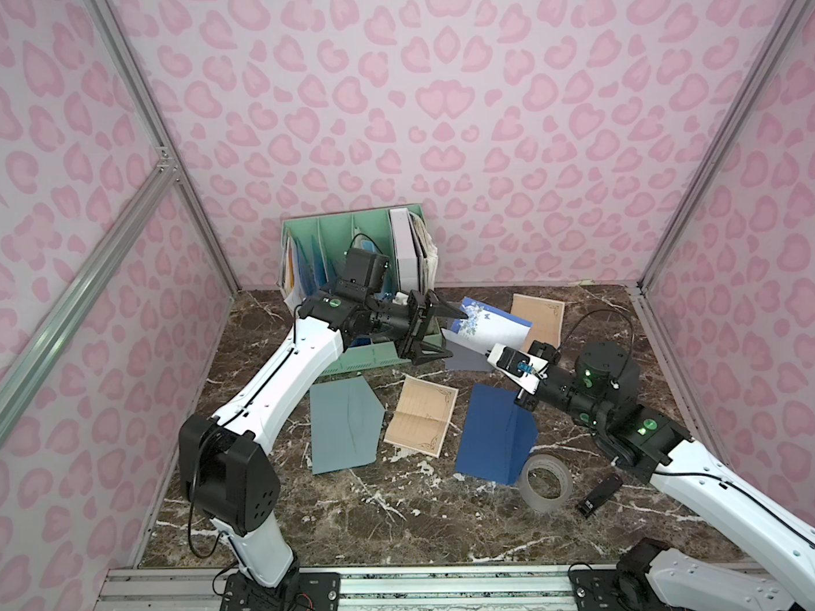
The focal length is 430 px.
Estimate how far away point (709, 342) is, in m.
1.022
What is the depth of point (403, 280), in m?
0.978
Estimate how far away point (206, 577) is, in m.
0.782
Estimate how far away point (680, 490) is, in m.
0.496
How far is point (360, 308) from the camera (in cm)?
60.5
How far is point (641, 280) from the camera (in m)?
1.258
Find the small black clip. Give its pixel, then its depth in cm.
(599, 497), 83.0 cm
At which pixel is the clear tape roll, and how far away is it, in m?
(544, 483), 0.879 m
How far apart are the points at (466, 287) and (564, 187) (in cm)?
36.9
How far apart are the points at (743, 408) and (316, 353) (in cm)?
92.3
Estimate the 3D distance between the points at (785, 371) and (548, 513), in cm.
52.5
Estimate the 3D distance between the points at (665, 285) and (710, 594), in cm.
85.6
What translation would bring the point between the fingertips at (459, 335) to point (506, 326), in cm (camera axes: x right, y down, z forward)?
8.1, -1.6, 0.3
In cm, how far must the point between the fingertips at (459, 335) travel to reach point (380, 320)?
14.6
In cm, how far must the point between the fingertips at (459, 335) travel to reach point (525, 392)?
16.4
